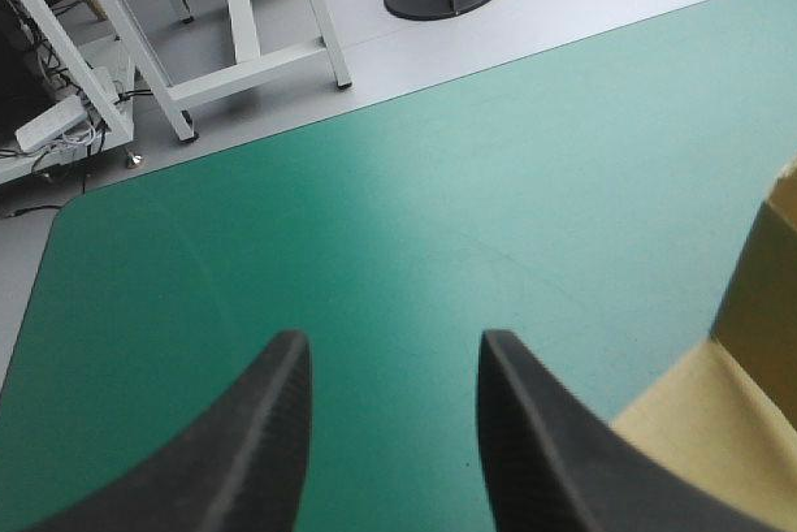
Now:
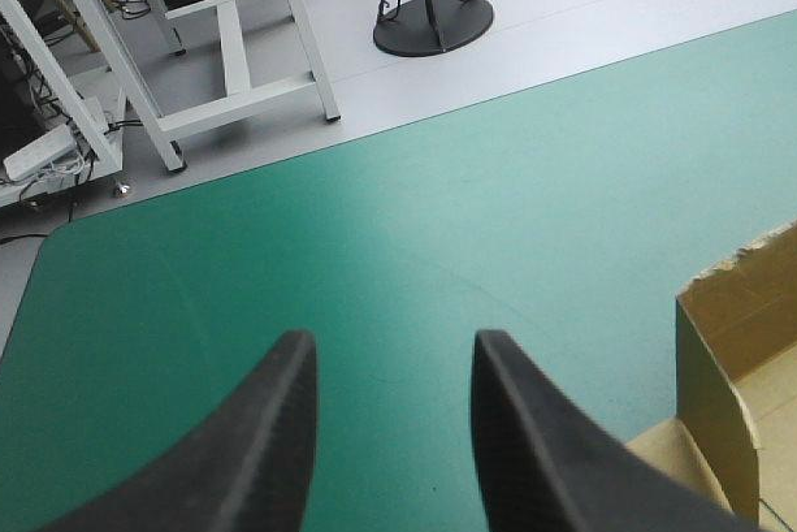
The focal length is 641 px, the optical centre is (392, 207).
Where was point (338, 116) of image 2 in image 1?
[350, 83]
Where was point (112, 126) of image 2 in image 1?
[122, 96]
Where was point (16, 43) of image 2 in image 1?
[23, 12]
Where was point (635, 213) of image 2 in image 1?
[669, 177]
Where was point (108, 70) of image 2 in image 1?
[116, 39]
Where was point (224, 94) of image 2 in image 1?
[234, 62]
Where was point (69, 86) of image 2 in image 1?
[79, 56]
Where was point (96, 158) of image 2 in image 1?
[108, 128]
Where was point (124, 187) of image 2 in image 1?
[136, 158]
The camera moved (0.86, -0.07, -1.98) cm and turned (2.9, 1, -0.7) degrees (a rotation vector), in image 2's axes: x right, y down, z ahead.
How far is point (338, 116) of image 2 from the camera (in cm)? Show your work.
Match in image 1: (350, 83)
Lens distortion: small
With the camera's turn undone = (350, 83) rotated by (-2.9, -1, 0.7) degrees = (340, 116)
Shift in x = 340 − 338 = 2 px, too small to triangulate
Depth by eye ≈ 226.0 cm
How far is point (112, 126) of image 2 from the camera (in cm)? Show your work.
Match in image 1: (122, 96)
Lens distortion: small
With the camera's turn undone = (122, 96) rotated by (-2.9, -1, 0.7) degrees = (112, 125)
Shift in y = 125 − 126 = -1 px, too small to triangulate
Depth by eye ≈ 231.4 cm
